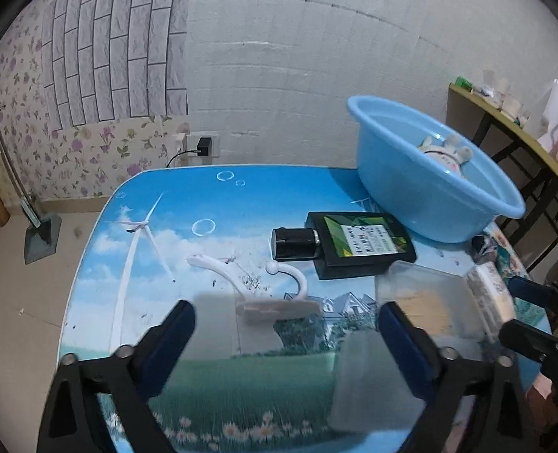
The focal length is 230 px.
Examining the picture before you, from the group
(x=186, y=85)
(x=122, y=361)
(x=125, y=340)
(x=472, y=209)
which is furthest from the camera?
(x=186, y=85)

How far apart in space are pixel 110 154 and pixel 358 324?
0.981 metres

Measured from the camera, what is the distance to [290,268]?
0.176 m

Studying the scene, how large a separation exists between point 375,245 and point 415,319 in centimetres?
6.7

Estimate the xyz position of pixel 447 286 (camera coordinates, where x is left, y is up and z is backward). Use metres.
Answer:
(-0.132, -0.046, -0.142)

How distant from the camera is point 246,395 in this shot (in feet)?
0.356

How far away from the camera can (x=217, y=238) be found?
0.626 feet

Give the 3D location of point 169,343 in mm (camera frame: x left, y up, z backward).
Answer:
(44, -46, -77)

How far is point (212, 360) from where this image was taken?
12.2 cm

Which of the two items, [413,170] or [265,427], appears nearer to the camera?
[265,427]

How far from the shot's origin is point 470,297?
5.00 inches

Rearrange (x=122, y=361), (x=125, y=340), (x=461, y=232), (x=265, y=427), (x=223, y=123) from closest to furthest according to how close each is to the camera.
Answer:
(x=122, y=361)
(x=265, y=427)
(x=125, y=340)
(x=461, y=232)
(x=223, y=123)

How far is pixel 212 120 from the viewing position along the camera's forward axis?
683 mm

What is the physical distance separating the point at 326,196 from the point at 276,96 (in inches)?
21.36

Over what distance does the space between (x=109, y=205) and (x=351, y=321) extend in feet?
0.857

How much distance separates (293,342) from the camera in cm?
13.7

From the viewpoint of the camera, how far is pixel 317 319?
0.150 m

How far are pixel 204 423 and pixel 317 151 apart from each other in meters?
0.825

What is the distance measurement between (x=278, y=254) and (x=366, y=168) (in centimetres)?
14.4

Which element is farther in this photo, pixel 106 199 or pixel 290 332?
pixel 106 199

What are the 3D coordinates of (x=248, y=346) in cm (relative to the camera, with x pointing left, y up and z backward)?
(1.9, -7.5, -13.2)

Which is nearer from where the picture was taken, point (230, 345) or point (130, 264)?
point (230, 345)

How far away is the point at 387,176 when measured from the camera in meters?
0.203
